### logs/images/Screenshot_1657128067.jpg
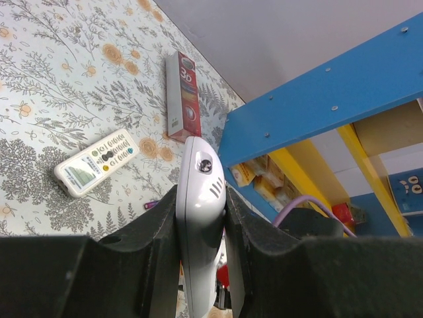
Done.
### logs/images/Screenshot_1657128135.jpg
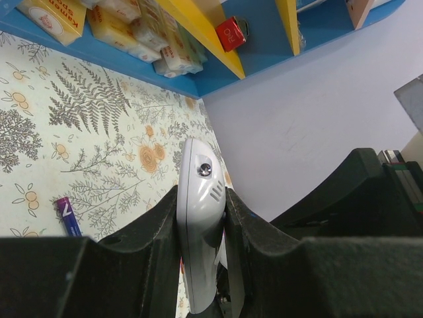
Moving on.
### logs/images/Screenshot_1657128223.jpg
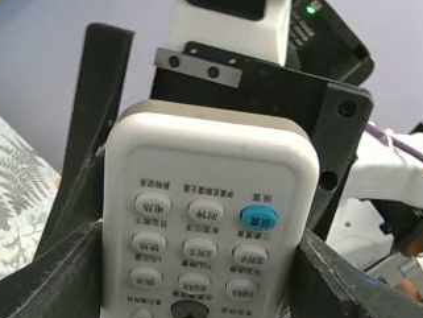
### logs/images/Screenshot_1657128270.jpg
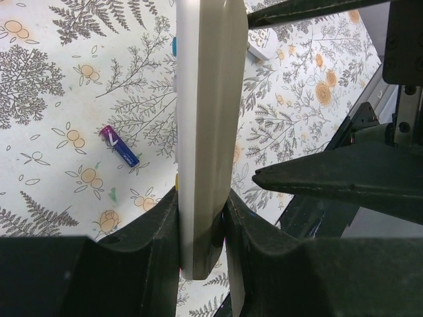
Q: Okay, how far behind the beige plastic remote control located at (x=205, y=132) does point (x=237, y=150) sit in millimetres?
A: around 231 millimeters
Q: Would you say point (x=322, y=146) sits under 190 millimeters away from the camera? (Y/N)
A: N
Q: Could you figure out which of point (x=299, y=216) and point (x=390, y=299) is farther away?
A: point (x=299, y=216)
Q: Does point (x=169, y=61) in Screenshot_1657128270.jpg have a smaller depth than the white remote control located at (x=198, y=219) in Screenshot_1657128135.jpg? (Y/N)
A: N
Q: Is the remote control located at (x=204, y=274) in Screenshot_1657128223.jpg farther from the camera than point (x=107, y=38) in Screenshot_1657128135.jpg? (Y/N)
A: N
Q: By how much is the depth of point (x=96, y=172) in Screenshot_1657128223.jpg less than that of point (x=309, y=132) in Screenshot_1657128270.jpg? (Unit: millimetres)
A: 162 millimeters
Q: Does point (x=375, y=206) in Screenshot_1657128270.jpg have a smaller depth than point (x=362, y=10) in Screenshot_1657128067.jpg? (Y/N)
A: Y
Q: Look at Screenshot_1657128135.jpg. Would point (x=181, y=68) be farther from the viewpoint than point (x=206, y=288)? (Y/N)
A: Y
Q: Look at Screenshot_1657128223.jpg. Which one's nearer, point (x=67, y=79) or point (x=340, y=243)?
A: point (x=340, y=243)
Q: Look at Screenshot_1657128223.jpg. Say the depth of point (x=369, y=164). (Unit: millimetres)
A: around 426 millimeters
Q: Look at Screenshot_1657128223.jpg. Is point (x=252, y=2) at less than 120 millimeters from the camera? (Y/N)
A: N
